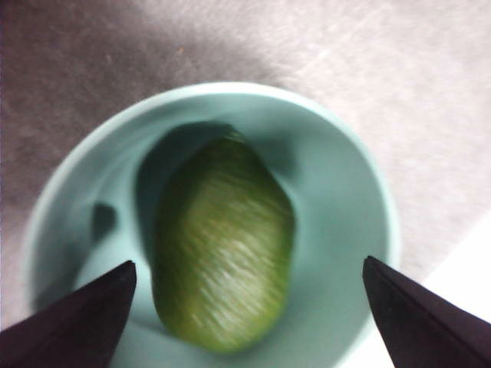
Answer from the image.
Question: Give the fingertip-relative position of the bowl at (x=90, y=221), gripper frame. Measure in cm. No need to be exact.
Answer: 6 left, 1 up, 1 forward

